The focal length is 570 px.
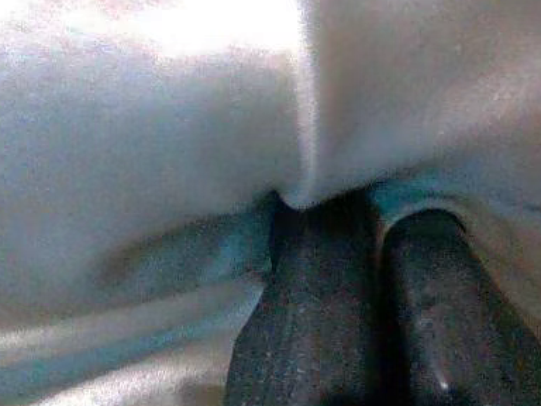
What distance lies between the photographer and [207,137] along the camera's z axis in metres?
0.067

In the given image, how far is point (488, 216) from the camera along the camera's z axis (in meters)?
0.078

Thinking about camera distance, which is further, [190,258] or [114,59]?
[190,258]

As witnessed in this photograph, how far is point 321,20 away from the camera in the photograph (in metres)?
0.063

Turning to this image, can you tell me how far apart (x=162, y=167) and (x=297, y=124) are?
1.7 cm

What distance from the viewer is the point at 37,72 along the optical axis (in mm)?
66

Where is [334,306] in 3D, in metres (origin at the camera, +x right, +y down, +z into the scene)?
(0.007, 0.011, 0.062)

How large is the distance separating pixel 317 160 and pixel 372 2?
0.77 inches

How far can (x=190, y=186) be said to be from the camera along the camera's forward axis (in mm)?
72

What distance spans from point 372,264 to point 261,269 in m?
0.021

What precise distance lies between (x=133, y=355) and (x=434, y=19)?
0.065 metres

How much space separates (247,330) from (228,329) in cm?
2.6

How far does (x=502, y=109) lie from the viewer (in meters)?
0.068

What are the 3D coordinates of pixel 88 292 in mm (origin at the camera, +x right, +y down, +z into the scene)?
(-26, 13, 84)

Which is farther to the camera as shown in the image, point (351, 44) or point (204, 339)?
point (204, 339)

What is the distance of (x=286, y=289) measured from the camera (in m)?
0.065

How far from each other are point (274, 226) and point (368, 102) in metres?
0.021

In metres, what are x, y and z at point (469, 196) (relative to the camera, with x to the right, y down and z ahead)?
(0.027, -0.001, 0.076)

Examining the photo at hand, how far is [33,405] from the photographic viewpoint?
9.0cm

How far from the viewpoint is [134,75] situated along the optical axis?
6.5 centimetres

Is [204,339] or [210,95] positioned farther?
[204,339]
